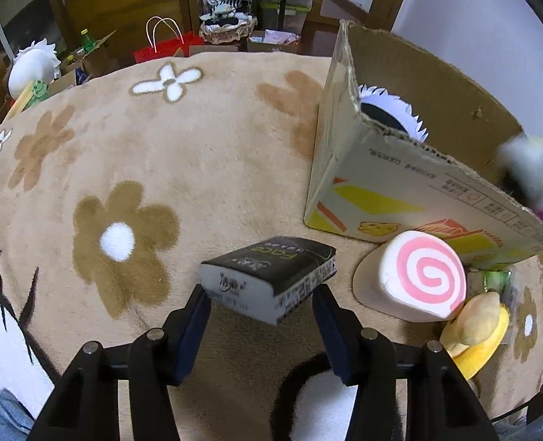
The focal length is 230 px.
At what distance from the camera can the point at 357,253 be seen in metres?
0.171

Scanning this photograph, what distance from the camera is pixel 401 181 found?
0.314 feet

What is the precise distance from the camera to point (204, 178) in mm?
185

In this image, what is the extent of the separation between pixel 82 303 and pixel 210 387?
12.3 centimetres

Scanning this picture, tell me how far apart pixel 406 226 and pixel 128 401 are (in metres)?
0.238

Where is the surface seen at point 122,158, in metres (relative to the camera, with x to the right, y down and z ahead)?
(-0.145, -0.063, 0.188)

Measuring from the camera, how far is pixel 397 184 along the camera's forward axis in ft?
0.325

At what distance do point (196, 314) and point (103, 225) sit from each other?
138 millimetres

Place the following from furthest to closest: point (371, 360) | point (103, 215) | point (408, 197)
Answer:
point (103, 215)
point (408, 197)
point (371, 360)

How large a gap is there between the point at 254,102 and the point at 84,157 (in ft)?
0.648

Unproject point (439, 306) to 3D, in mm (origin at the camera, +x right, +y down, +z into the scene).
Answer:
(107, 52, 110)

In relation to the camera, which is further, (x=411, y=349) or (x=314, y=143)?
(x=314, y=143)

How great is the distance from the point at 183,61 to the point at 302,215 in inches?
10.85

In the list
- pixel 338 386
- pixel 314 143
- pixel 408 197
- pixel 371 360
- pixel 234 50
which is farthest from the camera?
pixel 234 50

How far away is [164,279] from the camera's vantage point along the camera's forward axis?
0.151m

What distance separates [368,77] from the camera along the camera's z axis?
0.171 meters

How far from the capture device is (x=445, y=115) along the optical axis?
6.84 inches

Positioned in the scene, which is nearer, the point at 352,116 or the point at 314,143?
the point at 352,116

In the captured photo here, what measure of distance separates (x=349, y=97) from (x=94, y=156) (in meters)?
0.243

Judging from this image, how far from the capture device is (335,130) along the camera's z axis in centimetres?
10.5

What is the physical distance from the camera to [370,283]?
0.132 metres

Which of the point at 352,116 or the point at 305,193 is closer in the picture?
the point at 352,116

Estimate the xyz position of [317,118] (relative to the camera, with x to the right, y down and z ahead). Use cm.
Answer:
(4.8, -10.6, 22.0)
